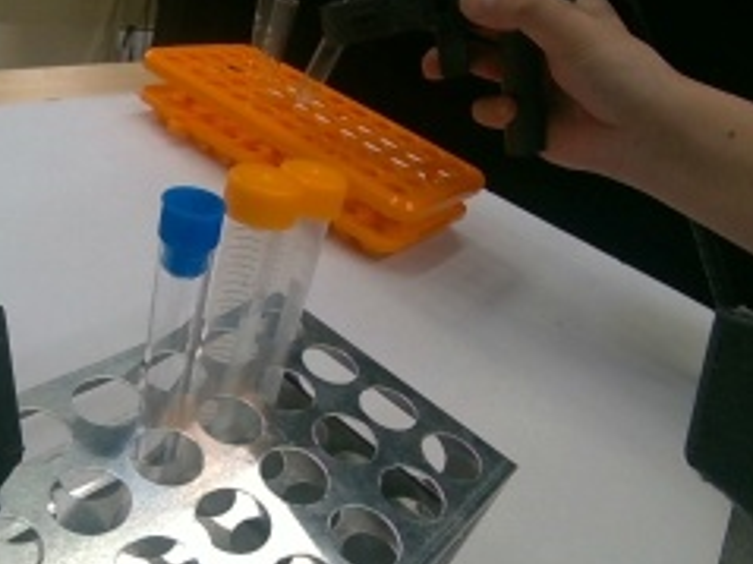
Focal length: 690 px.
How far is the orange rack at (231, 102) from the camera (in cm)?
49.5
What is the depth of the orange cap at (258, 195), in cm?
18.2
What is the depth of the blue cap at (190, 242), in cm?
17.3
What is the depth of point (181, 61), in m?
0.509
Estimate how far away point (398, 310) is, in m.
0.407
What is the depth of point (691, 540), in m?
0.314
